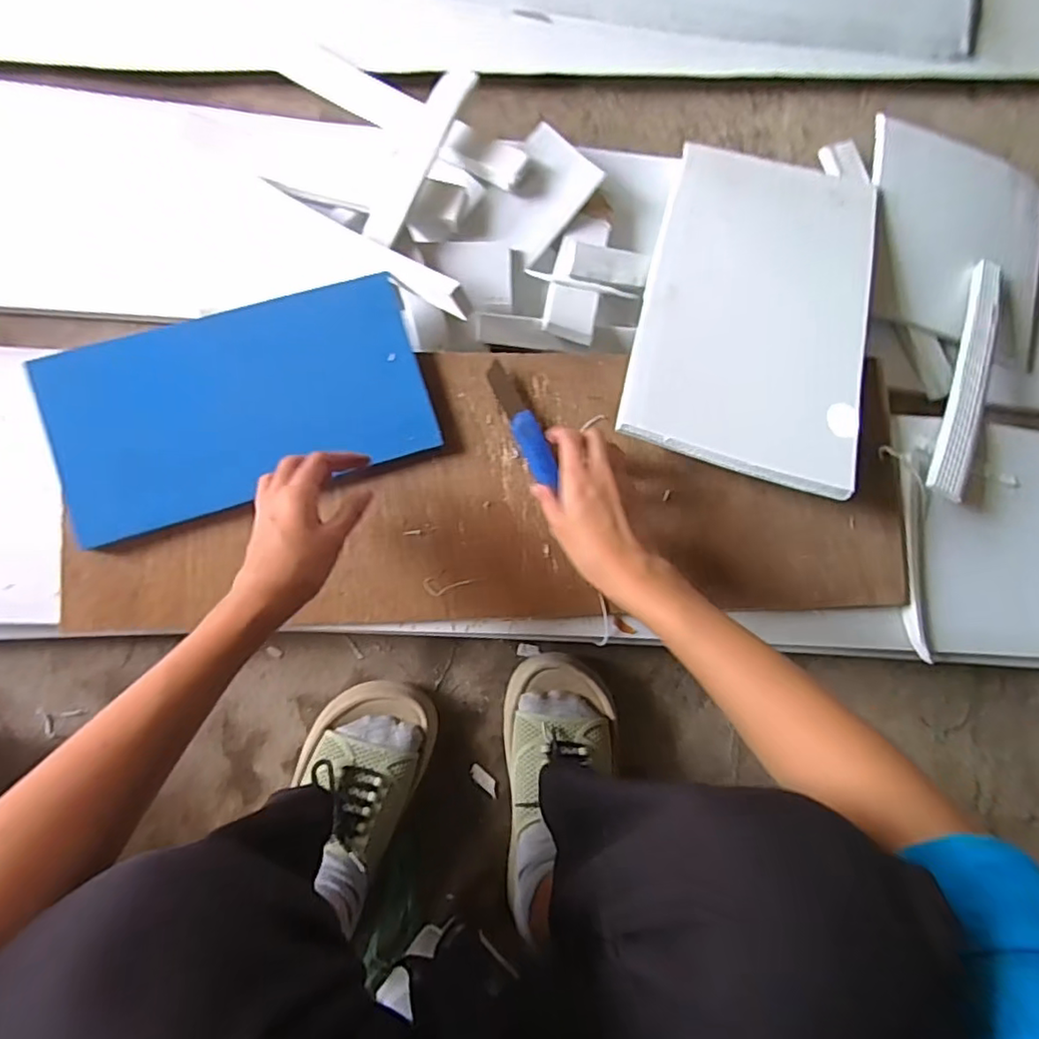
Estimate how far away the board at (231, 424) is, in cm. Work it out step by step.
Edges: (52, 458), (413, 353)
True span ≈ 29.7 cm
Span in pixels = √((413 − 52)² + (458 − 353)²) = 376 px
Focal length ≈ 620 px
Depth = focal length × true span / span in pixels = 620 × 29.7 / 376 = 49.0 cm
